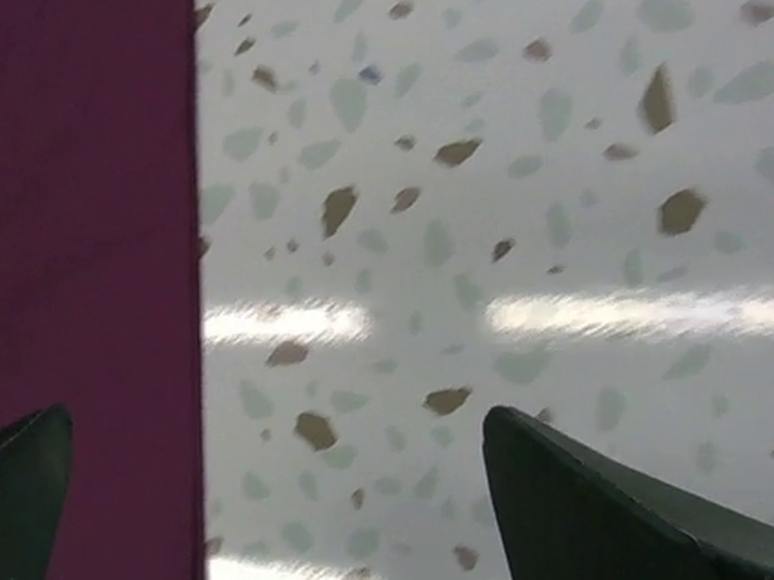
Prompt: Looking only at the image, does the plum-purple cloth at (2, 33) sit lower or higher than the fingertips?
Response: higher

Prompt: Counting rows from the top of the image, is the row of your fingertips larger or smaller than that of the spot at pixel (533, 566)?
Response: smaller

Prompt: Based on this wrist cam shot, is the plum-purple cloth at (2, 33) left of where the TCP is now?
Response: yes

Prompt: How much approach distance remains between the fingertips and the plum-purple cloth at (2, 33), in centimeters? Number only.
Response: 33.0

